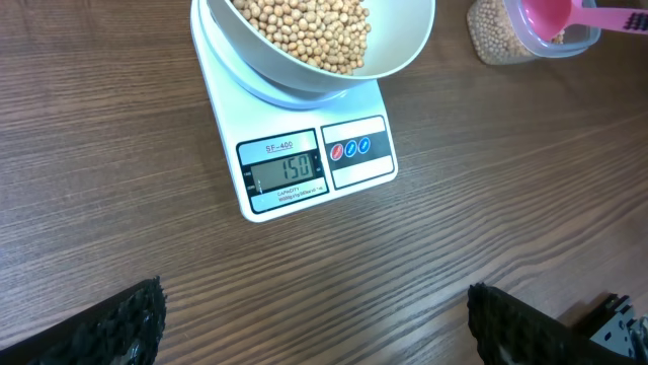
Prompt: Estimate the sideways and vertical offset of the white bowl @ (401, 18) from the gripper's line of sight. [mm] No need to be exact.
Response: right by 60, up by 75

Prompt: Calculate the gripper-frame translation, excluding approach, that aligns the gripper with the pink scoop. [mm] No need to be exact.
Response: right by 298, up by 74

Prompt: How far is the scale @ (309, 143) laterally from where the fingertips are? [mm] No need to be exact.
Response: left by 13

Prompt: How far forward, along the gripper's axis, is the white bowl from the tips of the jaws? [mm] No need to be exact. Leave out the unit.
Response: 218

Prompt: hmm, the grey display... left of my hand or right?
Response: left

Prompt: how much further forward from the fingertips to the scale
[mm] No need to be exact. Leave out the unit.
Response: 186

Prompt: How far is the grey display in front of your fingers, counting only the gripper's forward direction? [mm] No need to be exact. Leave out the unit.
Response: 168

